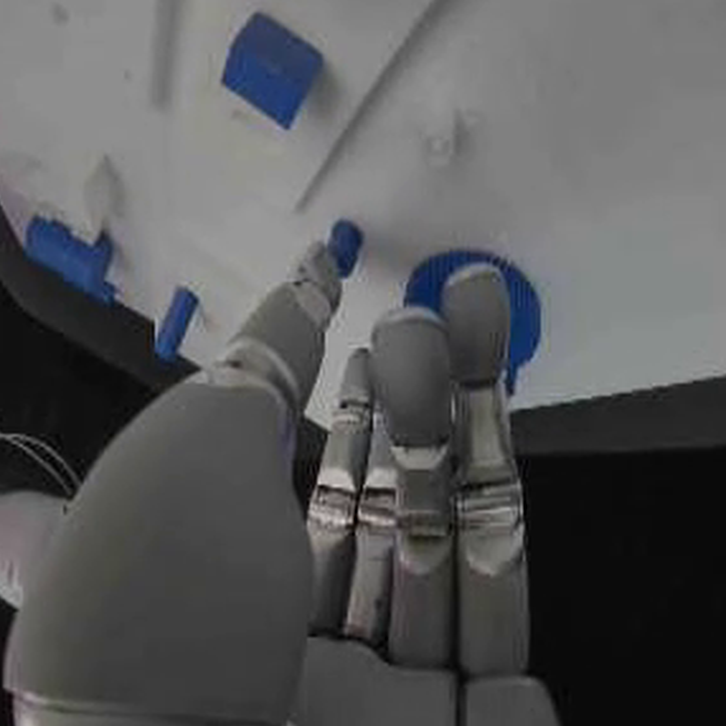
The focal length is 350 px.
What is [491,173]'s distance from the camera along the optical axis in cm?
10.5

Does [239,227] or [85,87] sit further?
[239,227]

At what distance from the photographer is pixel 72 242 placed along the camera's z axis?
0.551 ft

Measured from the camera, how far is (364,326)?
0.194 metres

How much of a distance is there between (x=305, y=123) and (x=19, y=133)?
0.514ft

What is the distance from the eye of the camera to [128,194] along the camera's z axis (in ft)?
0.481

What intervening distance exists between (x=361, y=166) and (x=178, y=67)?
2.70 inches

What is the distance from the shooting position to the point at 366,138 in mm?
107

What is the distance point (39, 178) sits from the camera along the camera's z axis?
131 mm

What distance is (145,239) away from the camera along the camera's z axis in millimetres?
177

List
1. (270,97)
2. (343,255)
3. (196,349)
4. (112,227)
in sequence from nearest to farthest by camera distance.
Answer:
(270,97)
(343,255)
(112,227)
(196,349)

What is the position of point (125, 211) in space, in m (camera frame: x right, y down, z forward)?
(-0.128, -0.075, 0.159)

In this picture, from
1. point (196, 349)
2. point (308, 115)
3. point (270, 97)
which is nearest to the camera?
point (270, 97)

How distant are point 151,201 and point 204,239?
3.3 centimetres

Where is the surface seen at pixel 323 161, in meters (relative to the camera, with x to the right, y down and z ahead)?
(-0.011, -0.055, 0.112)

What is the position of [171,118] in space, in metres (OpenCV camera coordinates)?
(-0.067, -0.079, 0.108)

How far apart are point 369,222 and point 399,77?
0.052m

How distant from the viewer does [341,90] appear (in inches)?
3.52

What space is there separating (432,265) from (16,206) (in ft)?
1.013

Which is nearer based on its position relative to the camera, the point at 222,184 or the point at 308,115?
the point at 308,115

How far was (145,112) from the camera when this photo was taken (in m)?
0.107

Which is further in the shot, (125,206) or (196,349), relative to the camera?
(196,349)

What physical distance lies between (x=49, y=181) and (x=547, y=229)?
0.240 m
